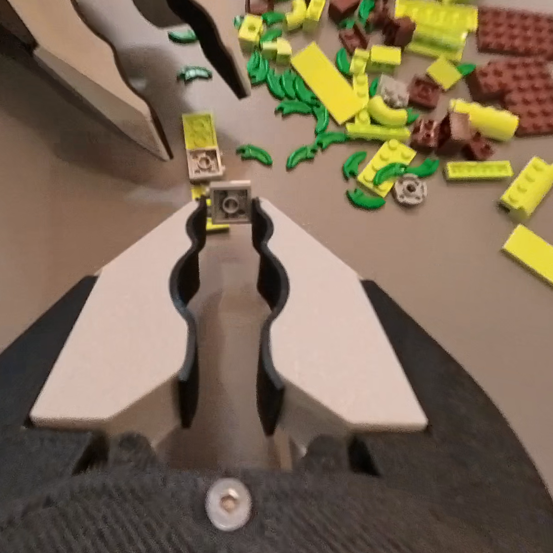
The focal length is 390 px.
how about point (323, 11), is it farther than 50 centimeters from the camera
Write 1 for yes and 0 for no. 0
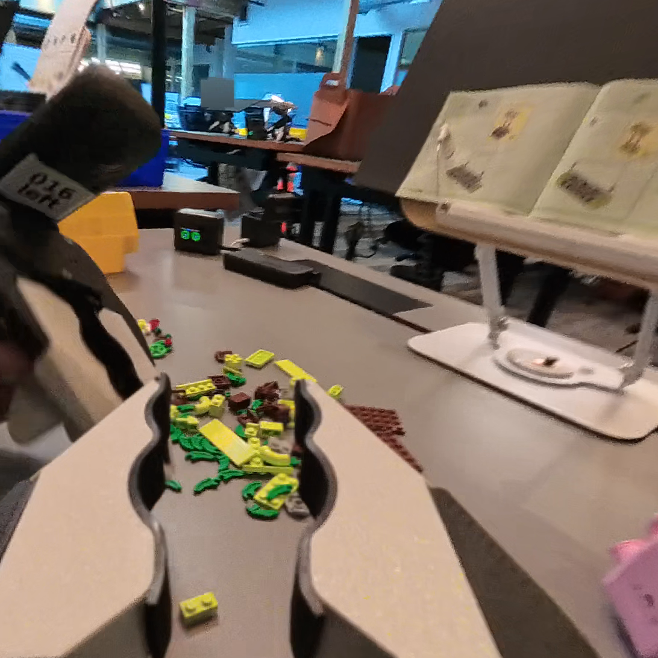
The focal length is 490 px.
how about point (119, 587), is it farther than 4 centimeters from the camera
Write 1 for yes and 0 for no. 1
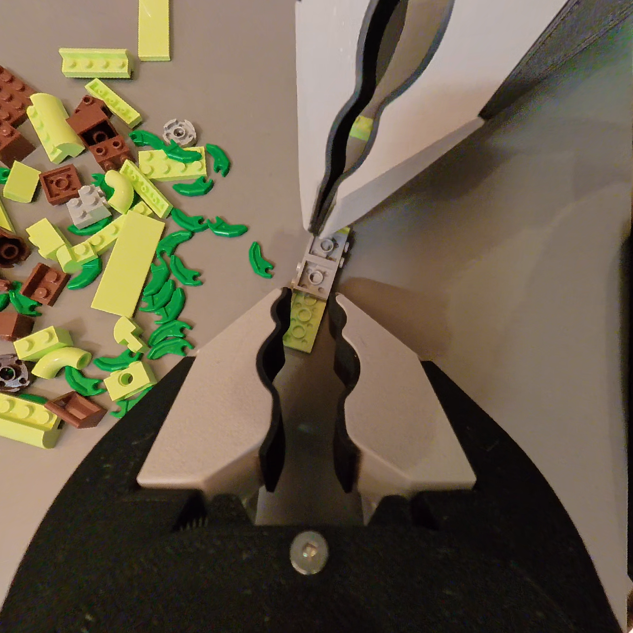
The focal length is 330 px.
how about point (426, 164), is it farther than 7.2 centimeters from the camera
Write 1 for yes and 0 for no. 1
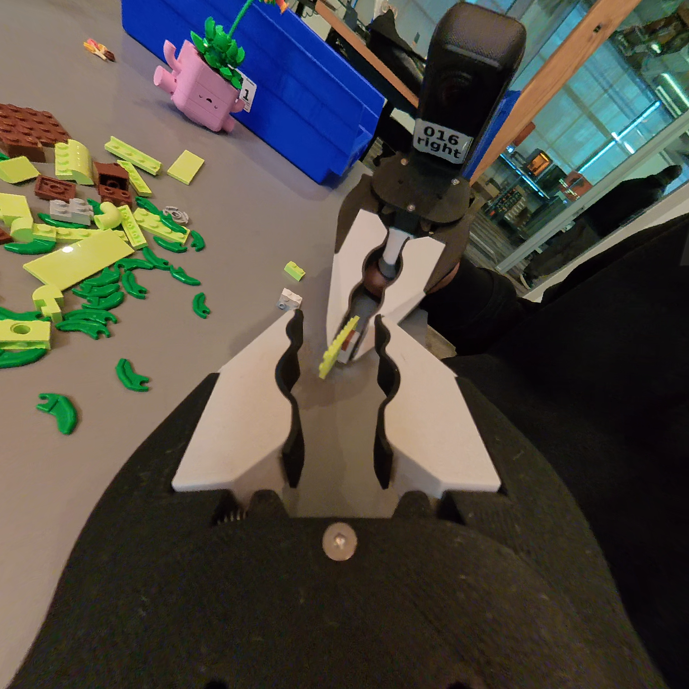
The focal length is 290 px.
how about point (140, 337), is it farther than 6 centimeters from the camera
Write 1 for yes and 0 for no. 1
